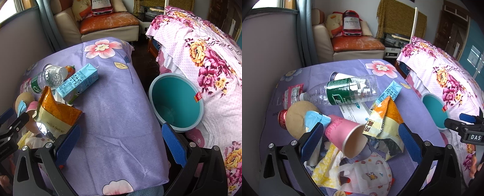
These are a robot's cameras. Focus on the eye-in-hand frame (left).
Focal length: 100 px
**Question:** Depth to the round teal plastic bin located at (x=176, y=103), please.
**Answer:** 0.453m

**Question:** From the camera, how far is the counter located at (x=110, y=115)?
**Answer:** 0.238m

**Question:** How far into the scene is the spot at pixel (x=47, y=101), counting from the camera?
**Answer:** 0.167m

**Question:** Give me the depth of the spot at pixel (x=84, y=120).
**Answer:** 0.234m

